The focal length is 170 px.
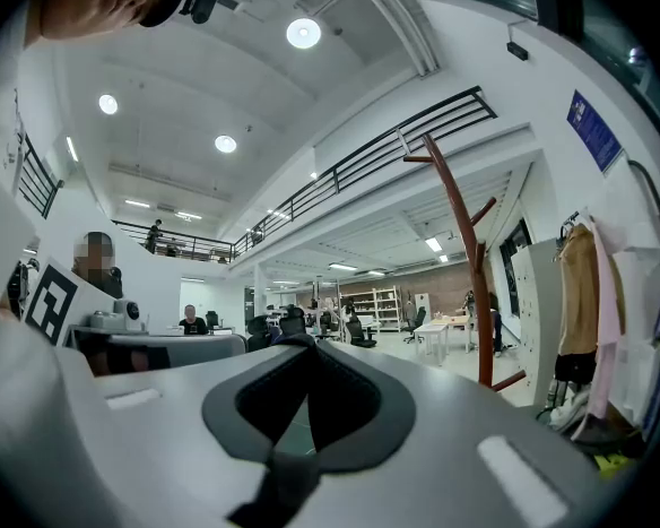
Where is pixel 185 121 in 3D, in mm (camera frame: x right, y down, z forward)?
(-3573, -3590, 2625)

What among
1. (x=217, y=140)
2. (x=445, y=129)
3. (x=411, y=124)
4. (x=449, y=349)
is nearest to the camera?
(x=445, y=129)

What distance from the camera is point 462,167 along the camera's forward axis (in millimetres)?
1479

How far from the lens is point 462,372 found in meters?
2.350

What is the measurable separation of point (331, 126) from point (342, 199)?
217.8 cm

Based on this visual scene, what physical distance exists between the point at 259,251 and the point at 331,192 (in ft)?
7.888

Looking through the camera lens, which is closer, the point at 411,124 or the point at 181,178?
the point at 411,124

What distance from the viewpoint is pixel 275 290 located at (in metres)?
4.293

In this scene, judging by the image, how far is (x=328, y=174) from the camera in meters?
3.131

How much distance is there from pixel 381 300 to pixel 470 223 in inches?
219.23

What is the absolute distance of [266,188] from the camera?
4438mm

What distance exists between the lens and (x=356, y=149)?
106.66 inches

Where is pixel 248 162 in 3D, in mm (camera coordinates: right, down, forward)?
(-2426, -3055, 4300)

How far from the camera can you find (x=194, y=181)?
4342mm

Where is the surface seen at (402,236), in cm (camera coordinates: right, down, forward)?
(165.4, -60.6, 369.7)

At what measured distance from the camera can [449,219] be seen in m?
3.018

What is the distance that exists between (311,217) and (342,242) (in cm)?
118.6

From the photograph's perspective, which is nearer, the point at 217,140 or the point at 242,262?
the point at 217,140

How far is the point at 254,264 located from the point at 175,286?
2160mm

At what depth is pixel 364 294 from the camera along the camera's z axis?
18.306 feet

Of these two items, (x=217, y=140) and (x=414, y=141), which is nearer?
(x=414, y=141)

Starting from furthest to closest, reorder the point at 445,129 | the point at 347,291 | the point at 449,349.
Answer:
the point at 347,291, the point at 449,349, the point at 445,129

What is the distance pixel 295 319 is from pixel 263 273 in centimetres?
220.4
